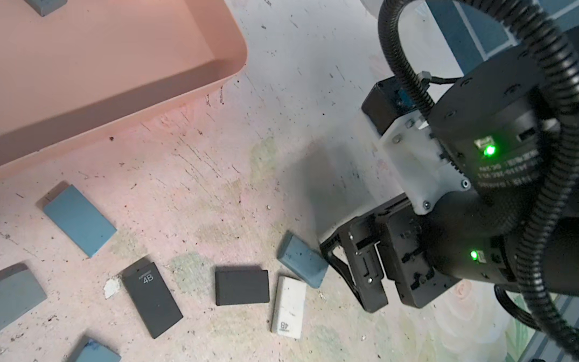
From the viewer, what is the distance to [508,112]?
160 mm

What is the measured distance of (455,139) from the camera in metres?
0.179

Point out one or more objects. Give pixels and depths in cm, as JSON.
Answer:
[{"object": "salmon-pink storage box", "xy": [21, 69], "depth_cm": 24.1}]

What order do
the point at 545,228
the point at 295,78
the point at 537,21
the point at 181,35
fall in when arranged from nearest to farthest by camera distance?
the point at 537,21 < the point at 545,228 < the point at 181,35 < the point at 295,78

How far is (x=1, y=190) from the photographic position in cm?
22.0

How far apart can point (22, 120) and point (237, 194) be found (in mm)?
171

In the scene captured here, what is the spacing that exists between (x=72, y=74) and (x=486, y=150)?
0.275 meters

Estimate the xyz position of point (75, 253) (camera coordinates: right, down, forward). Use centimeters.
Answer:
(-15.0, 4.7, 23.6)

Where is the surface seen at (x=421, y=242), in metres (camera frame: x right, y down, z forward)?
(0.089, 0.040, 0.262)

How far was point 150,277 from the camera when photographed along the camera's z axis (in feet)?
0.825

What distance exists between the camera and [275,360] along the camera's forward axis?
299 mm

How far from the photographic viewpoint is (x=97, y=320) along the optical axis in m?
0.235

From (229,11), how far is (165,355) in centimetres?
26.2

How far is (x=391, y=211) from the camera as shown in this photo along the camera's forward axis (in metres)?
0.259

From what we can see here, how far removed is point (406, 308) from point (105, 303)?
0.956 feet

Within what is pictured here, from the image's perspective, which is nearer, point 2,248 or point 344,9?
point 2,248

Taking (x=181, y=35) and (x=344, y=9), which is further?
(x=344, y=9)

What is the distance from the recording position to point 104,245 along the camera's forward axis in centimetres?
24.7
